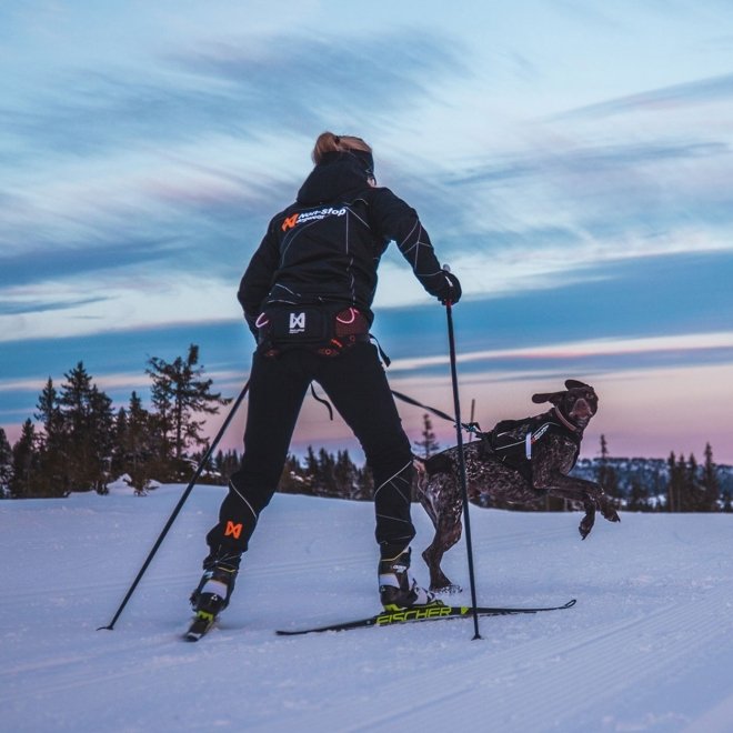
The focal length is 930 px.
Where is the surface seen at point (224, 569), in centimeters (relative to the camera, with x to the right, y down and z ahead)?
(-65, 92, 424)

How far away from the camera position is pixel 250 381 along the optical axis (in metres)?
4.58

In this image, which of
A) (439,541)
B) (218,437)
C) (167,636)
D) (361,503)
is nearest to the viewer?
(167,636)

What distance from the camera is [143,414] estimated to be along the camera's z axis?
25.8 m

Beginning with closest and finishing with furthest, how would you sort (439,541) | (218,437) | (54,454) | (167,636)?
(167,636), (218,437), (439,541), (54,454)

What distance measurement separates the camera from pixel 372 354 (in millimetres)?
4465

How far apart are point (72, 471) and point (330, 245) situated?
21.6 meters

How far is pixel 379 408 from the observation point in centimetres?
442

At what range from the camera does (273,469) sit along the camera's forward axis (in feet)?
14.7

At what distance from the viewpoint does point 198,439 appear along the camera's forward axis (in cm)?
4284

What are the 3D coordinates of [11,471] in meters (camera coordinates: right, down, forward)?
(-28.02, 8.29, 73.44)

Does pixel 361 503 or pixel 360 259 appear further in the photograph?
pixel 361 503

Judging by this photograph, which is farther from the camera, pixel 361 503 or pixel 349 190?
pixel 361 503

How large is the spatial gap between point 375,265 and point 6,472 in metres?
74.3

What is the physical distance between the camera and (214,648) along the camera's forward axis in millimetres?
3604

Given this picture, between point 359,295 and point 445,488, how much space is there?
2139 mm

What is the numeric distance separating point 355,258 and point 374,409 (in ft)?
2.42

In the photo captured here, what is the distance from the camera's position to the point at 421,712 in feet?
8.39

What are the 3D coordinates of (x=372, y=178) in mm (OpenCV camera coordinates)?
(31, -967, 4777)

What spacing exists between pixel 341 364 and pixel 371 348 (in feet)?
0.60

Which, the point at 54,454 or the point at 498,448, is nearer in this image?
the point at 498,448

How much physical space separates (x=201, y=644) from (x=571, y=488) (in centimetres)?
341

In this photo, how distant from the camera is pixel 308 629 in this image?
4.12 m
